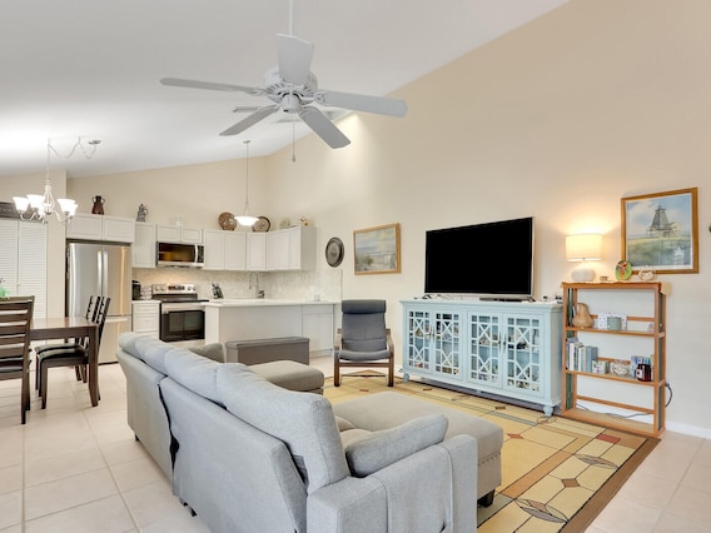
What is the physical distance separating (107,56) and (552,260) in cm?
419

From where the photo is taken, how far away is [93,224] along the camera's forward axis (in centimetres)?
642

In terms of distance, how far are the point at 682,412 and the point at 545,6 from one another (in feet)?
12.7

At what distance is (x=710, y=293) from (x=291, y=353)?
4225 millimetres

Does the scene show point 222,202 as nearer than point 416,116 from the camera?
No

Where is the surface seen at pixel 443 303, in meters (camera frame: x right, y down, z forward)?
(0.98, 0.41, 4.70)

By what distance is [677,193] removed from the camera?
343 centimetres

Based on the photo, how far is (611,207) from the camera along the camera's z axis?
12.5 ft

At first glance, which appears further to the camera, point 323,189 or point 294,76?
point 323,189

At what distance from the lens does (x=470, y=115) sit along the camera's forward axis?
494 cm

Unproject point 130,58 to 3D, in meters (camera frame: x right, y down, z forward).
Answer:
(-1.66, -1.54, 3.13)

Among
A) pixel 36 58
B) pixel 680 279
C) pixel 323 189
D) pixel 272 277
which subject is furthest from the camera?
pixel 272 277

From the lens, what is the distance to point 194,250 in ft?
24.7

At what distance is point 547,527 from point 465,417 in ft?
2.01

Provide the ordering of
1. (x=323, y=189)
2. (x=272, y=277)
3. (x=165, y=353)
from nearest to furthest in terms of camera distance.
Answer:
(x=165, y=353) < (x=323, y=189) < (x=272, y=277)

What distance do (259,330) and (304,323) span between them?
755mm

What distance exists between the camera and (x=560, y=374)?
12.9 feet

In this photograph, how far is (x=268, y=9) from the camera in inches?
119

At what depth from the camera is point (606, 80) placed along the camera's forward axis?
3.82 meters

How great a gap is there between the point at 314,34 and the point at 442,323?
316 cm

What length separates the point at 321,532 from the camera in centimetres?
123

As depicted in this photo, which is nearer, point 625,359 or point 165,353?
point 165,353

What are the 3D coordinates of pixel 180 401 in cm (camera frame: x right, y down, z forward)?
(-82, 63, 198)
